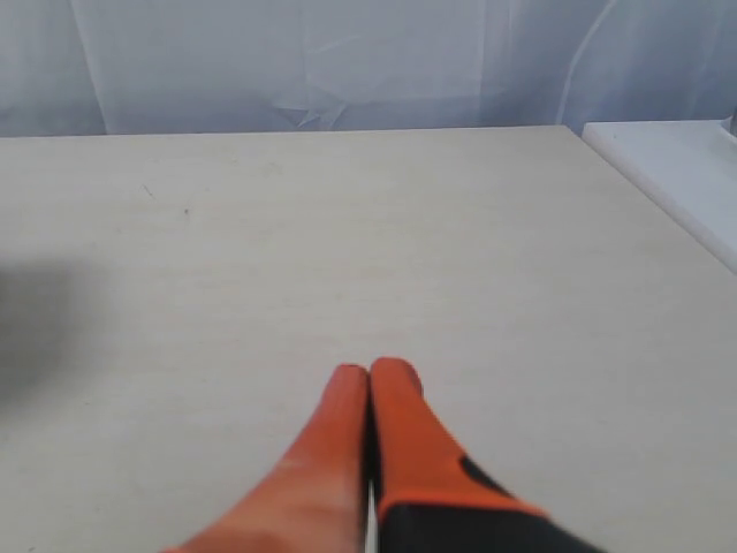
Pixel (534, 77) sits 759 mm from the camera.
Pixel (701, 440) sits 336 mm from the camera.
Pixel (473, 157) sits 633 mm from the camera.
Pixel (514, 125) sits 792 mm from the camera.
Pixel (83, 133) sits 700 mm from the camera.
